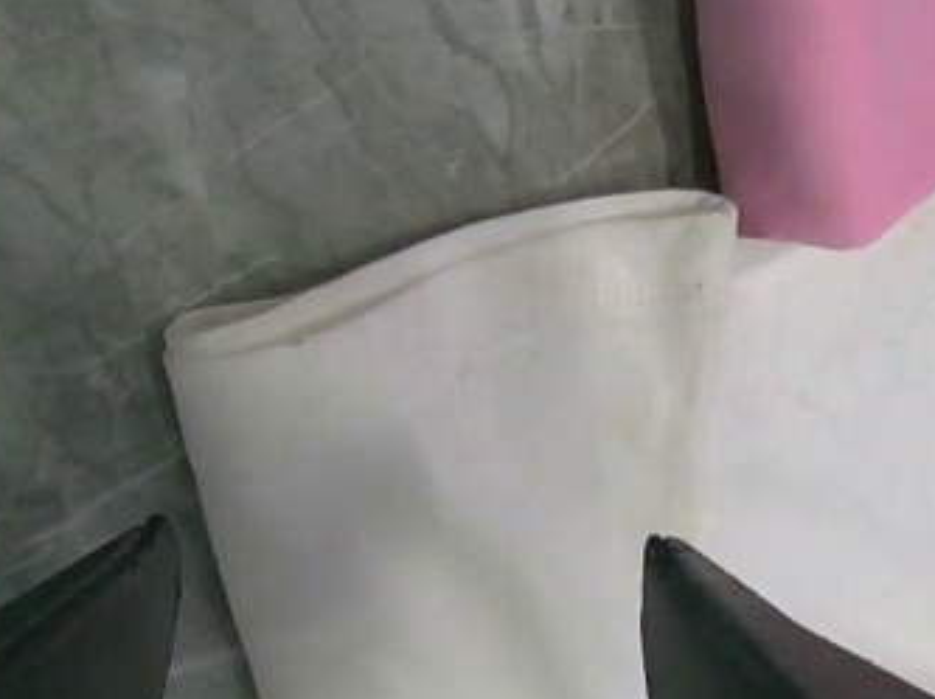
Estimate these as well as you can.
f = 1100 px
> Which border of the frame, left or right, lies nearest the cloth at (925, 433)?
1) left 2) right
2)
> To back away from the cloth at (925, 433), should the gripper move toward the right or left side of the image?
1) left 2) right
1)
